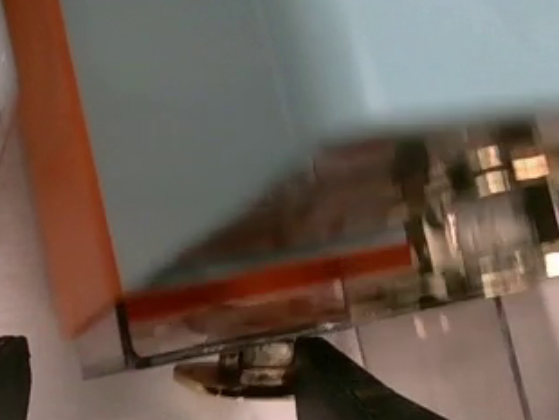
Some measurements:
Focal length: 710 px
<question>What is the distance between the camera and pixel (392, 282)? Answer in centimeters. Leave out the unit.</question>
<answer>13.6</answer>
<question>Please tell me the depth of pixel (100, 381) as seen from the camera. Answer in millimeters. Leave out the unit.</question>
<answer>179</answer>
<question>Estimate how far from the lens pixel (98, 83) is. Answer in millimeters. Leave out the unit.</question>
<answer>103</answer>
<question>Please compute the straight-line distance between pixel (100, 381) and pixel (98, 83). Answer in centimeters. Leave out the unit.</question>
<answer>10.1</answer>
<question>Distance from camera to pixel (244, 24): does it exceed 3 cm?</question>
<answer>yep</answer>
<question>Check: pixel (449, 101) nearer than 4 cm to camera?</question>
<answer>nope</answer>
